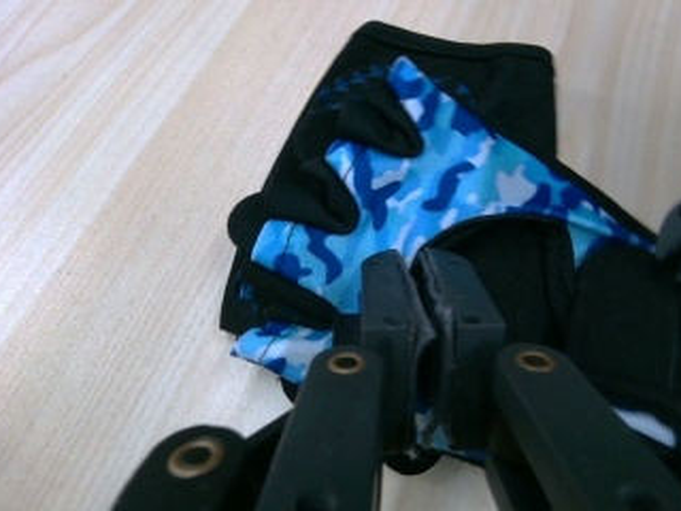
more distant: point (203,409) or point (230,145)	point (230,145)
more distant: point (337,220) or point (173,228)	point (173,228)
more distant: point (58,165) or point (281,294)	point (58,165)
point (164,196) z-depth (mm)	151
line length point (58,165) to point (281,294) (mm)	99
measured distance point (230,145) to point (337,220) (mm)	58
